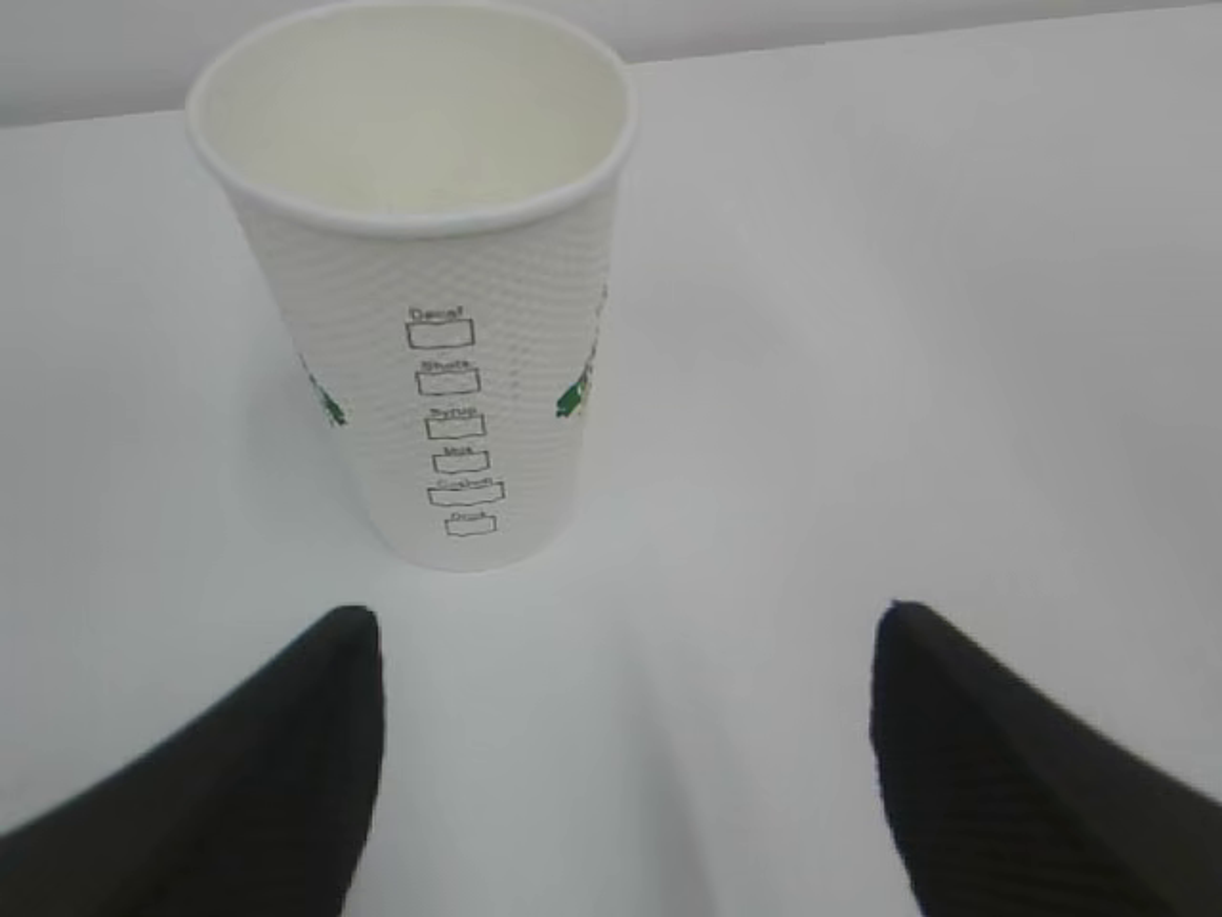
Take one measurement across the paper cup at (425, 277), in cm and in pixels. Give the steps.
Real span ≈ 7.2 cm
Opposite edges: (293, 340), (617, 186)
Apparent span = sqrt((617 - 293)^2 + (340 - 186)^2) = 359 px
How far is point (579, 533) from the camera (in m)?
0.256
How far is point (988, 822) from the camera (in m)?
0.086
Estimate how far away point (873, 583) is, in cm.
24.6
